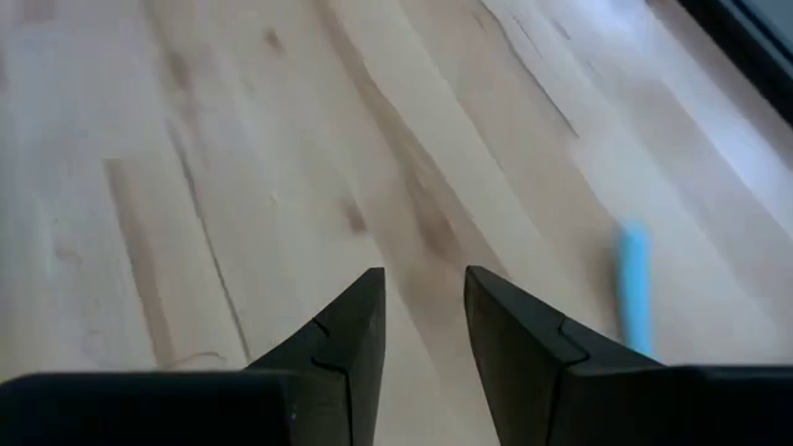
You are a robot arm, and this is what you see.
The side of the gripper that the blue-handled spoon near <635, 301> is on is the right.
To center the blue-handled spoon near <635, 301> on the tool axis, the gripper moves 5.0 inches right and 2.6 inches down.
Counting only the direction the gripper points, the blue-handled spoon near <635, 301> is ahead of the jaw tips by 4.0 inches.
